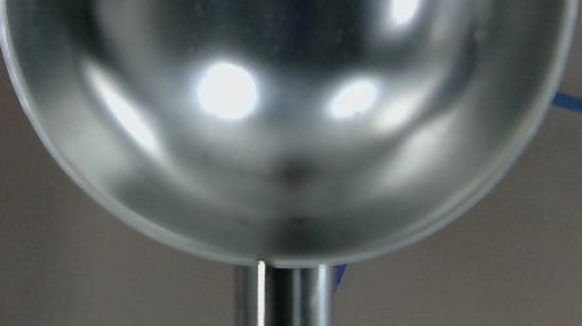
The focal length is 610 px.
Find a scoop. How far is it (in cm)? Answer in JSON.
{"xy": [286, 29], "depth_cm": 13.9}
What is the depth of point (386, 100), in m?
0.138
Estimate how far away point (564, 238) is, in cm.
46.0
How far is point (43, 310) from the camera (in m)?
0.463
